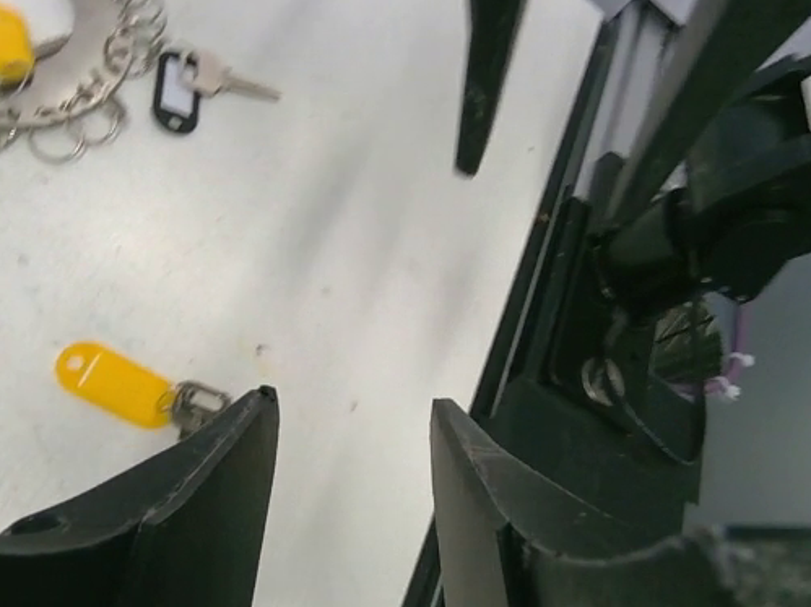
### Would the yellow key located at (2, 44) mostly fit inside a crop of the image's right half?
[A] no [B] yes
[A]

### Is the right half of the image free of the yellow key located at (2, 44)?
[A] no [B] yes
[B]

